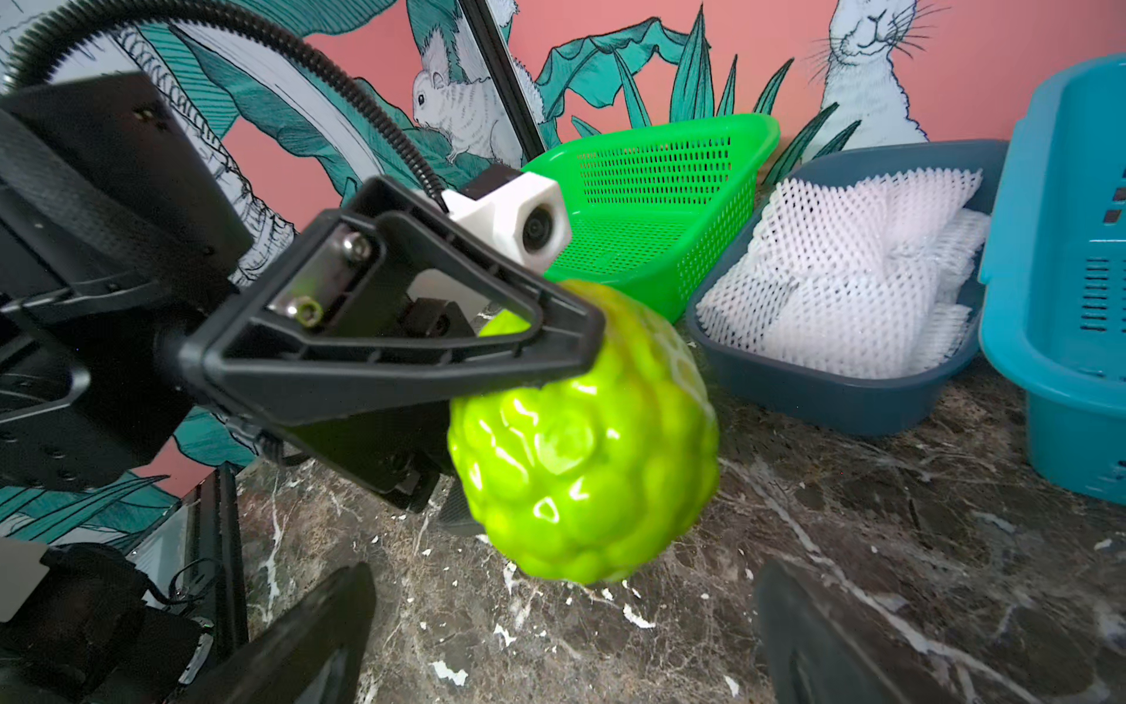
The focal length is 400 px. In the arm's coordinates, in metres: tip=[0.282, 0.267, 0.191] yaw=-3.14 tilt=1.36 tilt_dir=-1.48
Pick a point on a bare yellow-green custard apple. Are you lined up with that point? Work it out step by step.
Bare yellow-green custard apple: pixel (585, 450)
Going straight down, the gripper lands at: (559, 587)
Error right in the image ≈ 0.017 m
Error up in the image ≈ 0.011 m
Image right, in the arm's axes = (cos(yaw), sin(yaw)) = (cos(-3.14), sin(-3.14)) = (-1.000, -0.002)
Image up, in the arm's axes = (-sin(yaw), cos(yaw)) = (0.002, -1.000)
Move = error right × image right + error up × image up = 0.017 × (-1.000, -0.002) + 0.011 × (0.002, -1.000) = (-0.017, -0.011) m
Target = tip + move = (0.282, 0.267) + (-0.017, -0.011) = (0.265, 0.256) m
Distance to move = √((-0.017)² + (-0.011)²) = 0.02025 m
Lined up (within 0.02 m)? 0.02025 ≥ 0.02, so no
